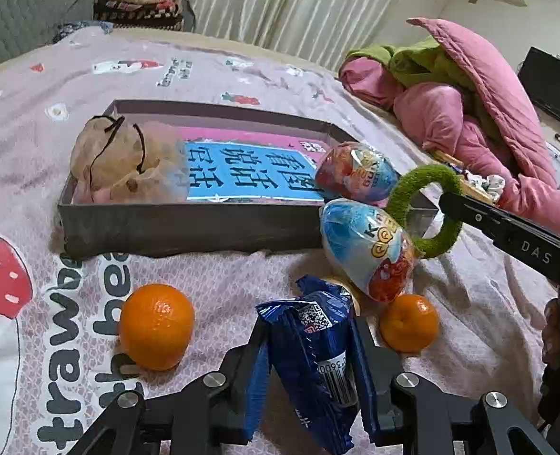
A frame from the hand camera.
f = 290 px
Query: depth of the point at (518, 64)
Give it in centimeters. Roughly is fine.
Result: 158 centimeters.
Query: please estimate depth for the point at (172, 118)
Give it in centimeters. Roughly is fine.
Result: 32 centimeters.
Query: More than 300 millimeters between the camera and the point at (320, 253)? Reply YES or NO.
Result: NO.
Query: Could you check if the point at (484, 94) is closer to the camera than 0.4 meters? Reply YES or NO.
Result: NO.
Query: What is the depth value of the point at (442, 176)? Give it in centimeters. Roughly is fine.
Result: 19 centimeters.
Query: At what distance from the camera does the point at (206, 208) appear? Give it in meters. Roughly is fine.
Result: 0.16 meters.
